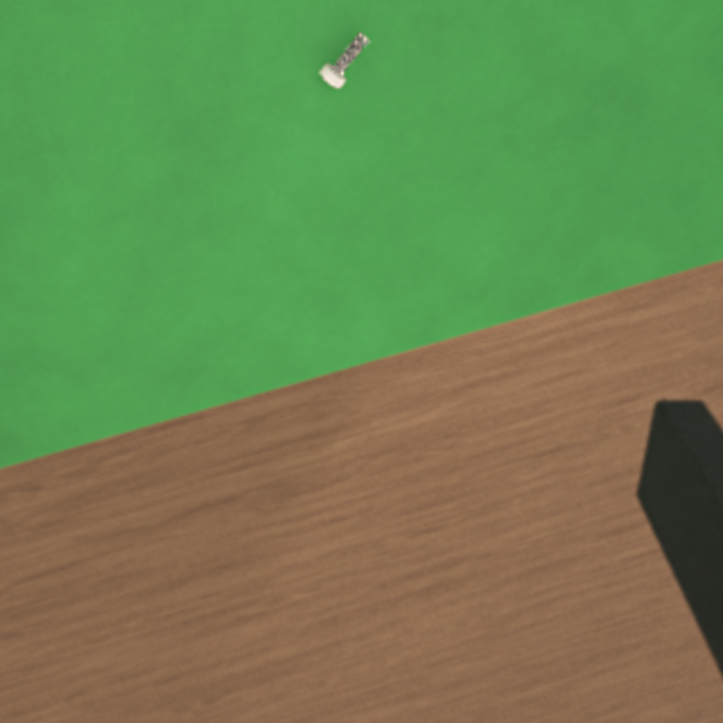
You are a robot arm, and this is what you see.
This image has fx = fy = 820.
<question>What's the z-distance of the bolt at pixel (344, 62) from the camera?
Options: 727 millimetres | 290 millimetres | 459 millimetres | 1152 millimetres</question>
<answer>290 millimetres</answer>
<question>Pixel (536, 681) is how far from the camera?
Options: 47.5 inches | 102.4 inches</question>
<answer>102.4 inches</answer>
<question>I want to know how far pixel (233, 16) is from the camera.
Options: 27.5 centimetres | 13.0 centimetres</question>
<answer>27.5 centimetres</answer>
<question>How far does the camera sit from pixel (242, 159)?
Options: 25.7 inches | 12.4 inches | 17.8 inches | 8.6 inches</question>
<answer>12.4 inches</answer>
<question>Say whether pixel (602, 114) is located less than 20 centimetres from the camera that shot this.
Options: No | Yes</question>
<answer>No</answer>
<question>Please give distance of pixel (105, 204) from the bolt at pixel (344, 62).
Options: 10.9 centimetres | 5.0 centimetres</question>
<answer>10.9 centimetres</answer>
